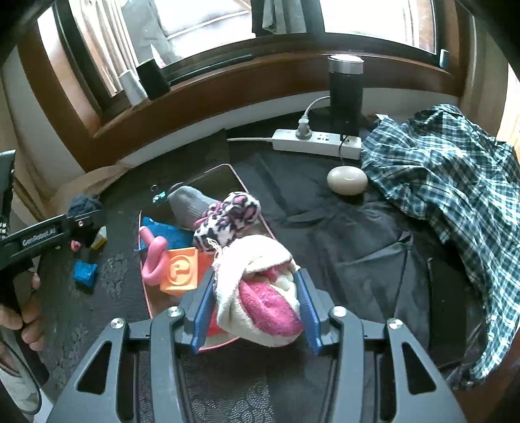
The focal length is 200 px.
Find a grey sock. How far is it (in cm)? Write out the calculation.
Position in the image: (188, 203)
Opposite edges: (175, 219), (199, 190)
Span in pixels = sqrt((199 - 175)**2 + (219 - 190)**2) = 38 px
True span ~ 5.5 cm
Depth = focal length * true span / span in pixels = 200 * 5.5 / 38 = 28.9 cm
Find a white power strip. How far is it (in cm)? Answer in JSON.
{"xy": [322, 143], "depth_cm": 35.1}
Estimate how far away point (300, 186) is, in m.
0.334
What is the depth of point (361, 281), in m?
0.224
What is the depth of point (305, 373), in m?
0.177
